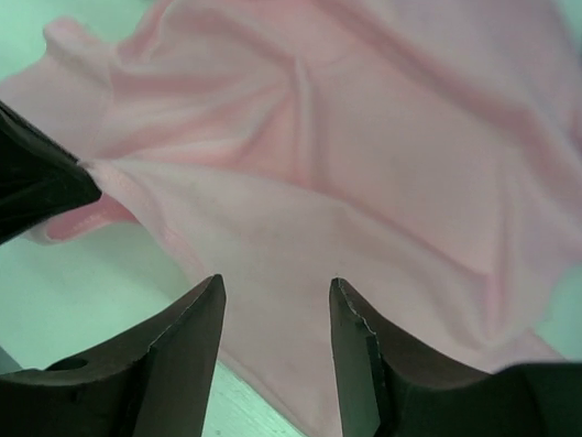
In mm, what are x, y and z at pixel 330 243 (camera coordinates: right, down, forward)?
(31, 20, 337)

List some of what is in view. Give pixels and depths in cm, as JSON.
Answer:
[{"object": "t-shirt", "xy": [360, 134], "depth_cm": 35.0}]

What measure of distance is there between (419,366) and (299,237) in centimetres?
26.2

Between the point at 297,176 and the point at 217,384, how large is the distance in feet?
0.571

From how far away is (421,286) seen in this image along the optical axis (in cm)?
32.8

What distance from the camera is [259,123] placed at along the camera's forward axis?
35.6 centimetres

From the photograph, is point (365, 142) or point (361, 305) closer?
point (361, 305)

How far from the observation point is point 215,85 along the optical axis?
0.364 metres

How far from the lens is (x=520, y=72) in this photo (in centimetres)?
34.9

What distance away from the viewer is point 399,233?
13.21 inches

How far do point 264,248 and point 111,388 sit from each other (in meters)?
0.275

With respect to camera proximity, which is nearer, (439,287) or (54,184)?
(54,184)

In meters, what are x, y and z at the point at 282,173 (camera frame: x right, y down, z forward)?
(-0.007, -0.036, 0.349)

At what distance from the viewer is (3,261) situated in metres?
0.351

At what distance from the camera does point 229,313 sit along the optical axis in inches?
13.10

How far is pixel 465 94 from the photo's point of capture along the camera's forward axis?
34.9cm

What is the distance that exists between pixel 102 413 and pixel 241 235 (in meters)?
0.273

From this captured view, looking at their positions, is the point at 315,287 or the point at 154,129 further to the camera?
the point at 154,129
